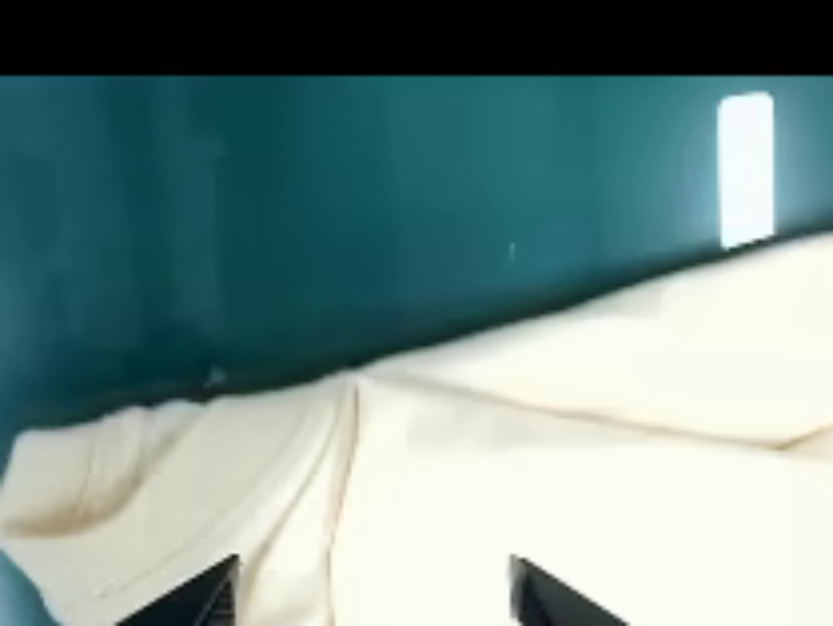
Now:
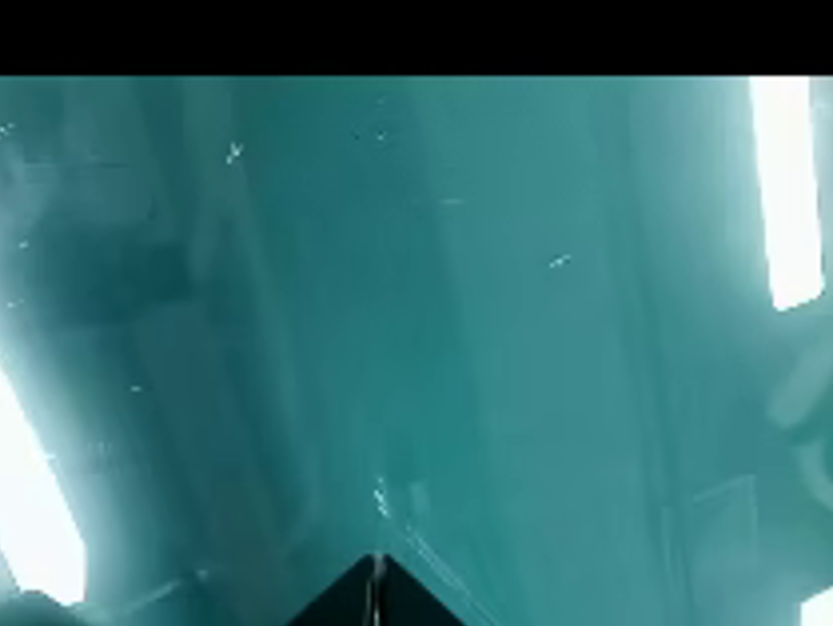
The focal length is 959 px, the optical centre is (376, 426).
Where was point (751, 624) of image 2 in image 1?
out of view
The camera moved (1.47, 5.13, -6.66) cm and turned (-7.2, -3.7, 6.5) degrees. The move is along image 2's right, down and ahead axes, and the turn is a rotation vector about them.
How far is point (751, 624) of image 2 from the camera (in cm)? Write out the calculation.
Same point in image 1: out of view, so can't triangulate
Estimated depth ≈ 48.0 cm
